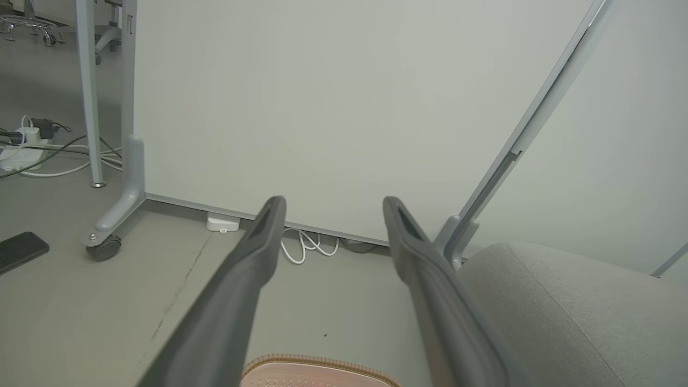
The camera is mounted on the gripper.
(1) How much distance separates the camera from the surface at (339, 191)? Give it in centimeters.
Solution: 77.0
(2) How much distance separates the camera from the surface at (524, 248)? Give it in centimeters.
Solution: 58.5
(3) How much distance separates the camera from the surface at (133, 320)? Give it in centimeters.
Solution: 50.5
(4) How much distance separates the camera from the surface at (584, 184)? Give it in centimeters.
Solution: 83.1
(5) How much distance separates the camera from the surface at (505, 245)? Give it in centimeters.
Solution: 60.5
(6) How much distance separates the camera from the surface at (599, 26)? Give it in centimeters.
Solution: 59.9
